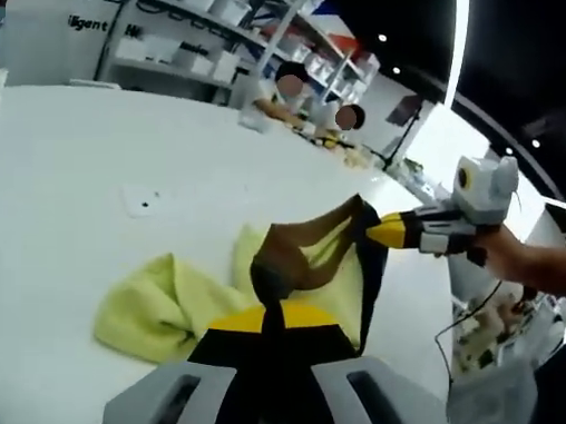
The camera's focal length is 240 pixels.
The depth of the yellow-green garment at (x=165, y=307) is 18.1 centimetres.
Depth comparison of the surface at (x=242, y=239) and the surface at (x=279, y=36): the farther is the surface at (x=279, y=36).
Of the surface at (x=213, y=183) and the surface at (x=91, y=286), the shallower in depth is the surface at (x=91, y=286).
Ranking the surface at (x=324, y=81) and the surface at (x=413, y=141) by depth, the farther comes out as the surface at (x=413, y=141).
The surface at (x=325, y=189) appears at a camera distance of 74.0 centimetres.
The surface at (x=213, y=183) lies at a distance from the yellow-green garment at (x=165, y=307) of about 30.3 centimetres.
